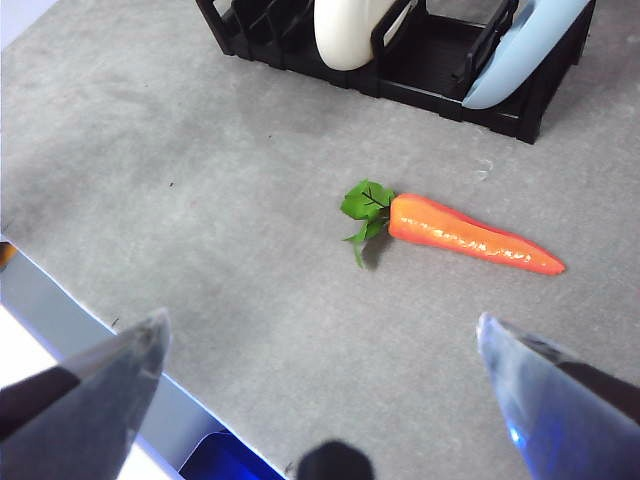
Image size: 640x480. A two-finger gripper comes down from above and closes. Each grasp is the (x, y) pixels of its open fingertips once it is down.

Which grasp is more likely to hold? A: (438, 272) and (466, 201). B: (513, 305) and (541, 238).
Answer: A

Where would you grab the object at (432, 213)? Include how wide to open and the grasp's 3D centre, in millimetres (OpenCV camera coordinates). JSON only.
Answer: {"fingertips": [[464, 268], [480, 218]], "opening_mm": 49, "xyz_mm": [120, 4, 375]}

